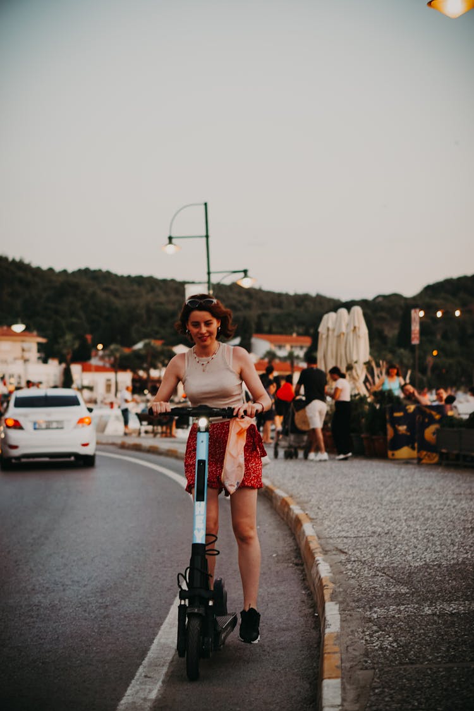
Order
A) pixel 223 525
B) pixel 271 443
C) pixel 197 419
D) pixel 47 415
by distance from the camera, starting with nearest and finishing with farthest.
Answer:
pixel 197 419, pixel 223 525, pixel 47 415, pixel 271 443

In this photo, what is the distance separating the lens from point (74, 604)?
5.91 m

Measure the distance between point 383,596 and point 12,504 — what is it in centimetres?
706

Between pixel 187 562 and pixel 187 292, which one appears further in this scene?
pixel 187 292

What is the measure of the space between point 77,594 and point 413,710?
3399 millimetres

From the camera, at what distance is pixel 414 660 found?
402cm

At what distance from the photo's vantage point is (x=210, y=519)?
185 inches

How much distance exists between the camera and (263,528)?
937 centimetres

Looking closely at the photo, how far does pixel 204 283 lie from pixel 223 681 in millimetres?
21885

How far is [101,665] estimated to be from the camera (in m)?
4.55

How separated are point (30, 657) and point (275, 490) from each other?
705 centimetres

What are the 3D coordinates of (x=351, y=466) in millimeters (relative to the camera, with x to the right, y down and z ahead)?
(1954, 1906, 14938)

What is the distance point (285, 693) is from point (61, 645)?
58.2 inches

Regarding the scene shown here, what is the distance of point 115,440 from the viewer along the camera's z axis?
28.2m

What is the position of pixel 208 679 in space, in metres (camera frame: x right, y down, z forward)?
(-0.14, 1.60, 4.29)

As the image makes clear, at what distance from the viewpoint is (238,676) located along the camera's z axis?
14.3 feet

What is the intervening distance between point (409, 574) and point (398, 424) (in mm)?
10670

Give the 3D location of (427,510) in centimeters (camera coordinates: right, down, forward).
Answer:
(197, 160, 902)

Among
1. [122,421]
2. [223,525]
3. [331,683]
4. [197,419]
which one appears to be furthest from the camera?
[122,421]

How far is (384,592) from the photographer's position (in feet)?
17.9

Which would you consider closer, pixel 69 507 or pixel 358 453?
pixel 69 507

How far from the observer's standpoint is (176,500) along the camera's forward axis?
11.7 metres
